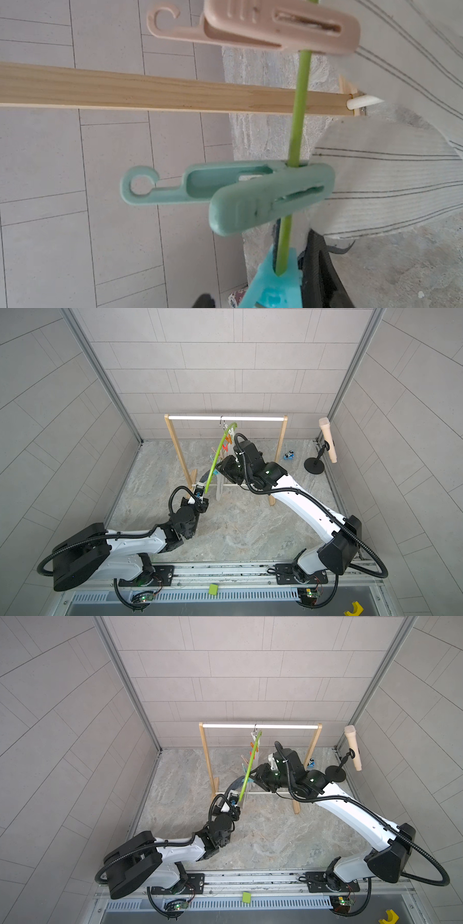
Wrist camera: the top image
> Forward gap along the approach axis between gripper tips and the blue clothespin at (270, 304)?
About 0.014 meters
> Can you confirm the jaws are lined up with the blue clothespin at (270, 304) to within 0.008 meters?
No
